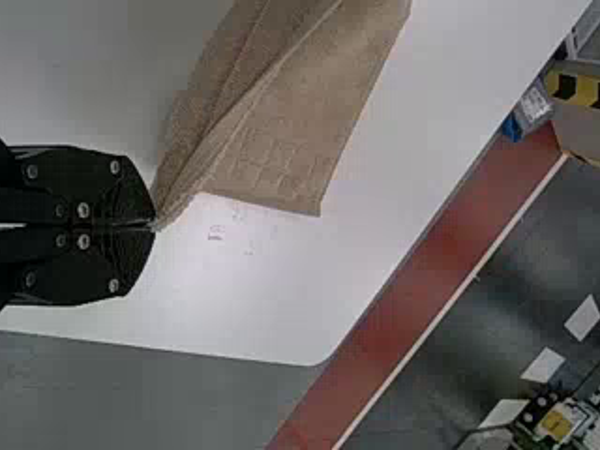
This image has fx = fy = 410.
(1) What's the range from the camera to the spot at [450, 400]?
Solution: 427.8 cm
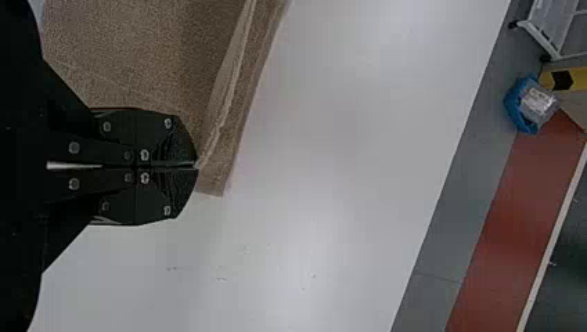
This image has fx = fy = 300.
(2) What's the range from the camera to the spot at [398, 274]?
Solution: 41.6 cm
